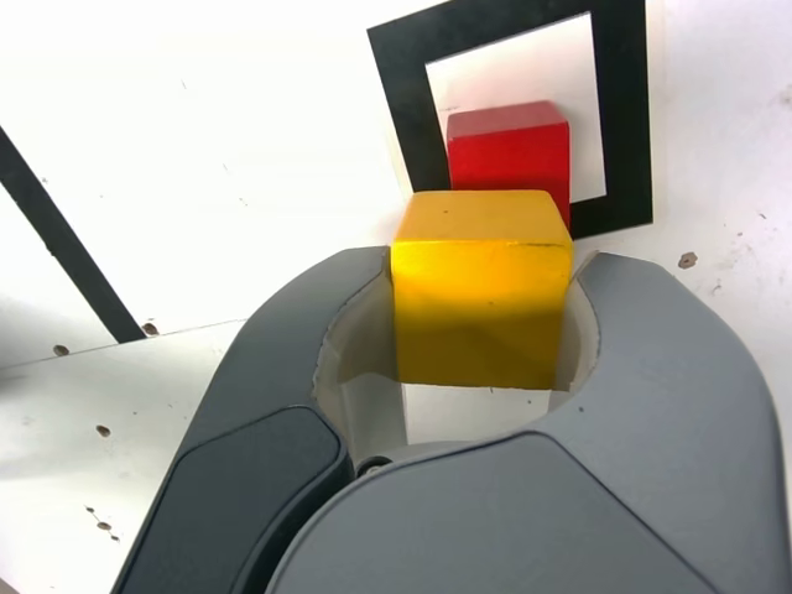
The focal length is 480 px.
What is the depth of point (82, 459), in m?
0.340
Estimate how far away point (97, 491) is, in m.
0.360
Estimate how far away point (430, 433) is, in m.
0.291
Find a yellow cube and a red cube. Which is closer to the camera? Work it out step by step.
Yellow cube: pixel (483, 286), depth ≈ 10.4 cm
Red cube: pixel (510, 155), depth ≈ 16.3 cm
Depths: 10.4 < 16.3
Closer: yellow cube
